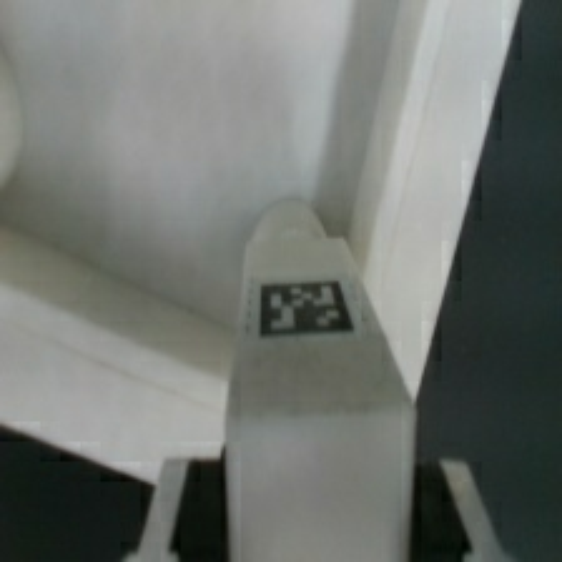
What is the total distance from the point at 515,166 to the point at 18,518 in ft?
0.714

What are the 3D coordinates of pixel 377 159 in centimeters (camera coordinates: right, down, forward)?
(3.1, -2.2, 13.5)

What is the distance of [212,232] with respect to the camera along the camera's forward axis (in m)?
0.149

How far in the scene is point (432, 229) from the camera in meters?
0.127

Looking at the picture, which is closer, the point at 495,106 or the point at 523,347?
the point at 495,106

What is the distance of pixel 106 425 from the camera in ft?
0.428

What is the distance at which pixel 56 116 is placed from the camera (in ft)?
0.453

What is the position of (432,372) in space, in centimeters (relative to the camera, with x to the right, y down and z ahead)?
(6.3, 2.3, 16.9)

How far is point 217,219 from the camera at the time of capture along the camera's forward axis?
0.149 metres

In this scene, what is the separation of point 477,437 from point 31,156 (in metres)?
0.190

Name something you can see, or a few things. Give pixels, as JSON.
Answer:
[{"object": "leg", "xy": [307, 377]}]

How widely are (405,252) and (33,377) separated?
0.120m

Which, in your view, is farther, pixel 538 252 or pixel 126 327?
pixel 538 252

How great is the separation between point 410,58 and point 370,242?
0.034 metres

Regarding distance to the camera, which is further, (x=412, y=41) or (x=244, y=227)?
(x=244, y=227)

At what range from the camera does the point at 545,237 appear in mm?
163

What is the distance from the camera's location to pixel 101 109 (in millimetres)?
139

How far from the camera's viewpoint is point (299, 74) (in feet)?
0.466
